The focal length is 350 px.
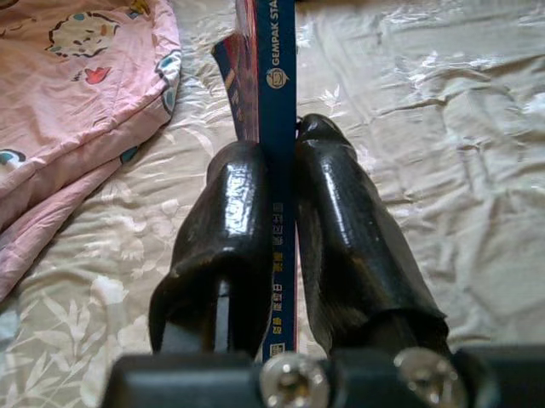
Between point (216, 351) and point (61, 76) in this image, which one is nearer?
point (216, 351)

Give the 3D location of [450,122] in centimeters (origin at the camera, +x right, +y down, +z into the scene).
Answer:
(31.2, -13.5, 58.1)

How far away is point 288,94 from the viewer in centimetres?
8.1

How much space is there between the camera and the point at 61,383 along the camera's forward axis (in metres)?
0.372

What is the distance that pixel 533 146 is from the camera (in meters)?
0.528

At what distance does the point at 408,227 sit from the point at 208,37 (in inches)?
26.58

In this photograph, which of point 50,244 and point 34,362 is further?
point 50,244

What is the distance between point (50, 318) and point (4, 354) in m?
0.056

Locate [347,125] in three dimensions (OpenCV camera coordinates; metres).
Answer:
(0.139, -0.135, 0.604)

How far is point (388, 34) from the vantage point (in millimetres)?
770

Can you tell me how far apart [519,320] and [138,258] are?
47.5 centimetres

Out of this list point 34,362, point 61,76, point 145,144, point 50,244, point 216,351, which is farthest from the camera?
point 61,76

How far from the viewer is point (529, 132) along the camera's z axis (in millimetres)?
547

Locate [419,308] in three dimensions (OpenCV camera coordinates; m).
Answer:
(0.030, 0.022, 0.068)

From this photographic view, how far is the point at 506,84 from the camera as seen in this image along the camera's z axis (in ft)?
2.067

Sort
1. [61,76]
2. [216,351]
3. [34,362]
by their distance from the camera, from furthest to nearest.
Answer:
[61,76] > [34,362] > [216,351]

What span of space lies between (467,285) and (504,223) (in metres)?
0.114

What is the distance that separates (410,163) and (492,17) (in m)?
0.516

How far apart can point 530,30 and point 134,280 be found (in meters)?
0.921

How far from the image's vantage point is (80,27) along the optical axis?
864mm

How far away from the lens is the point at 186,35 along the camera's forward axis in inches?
33.55

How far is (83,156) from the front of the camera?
0.539m

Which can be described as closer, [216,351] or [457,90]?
[216,351]
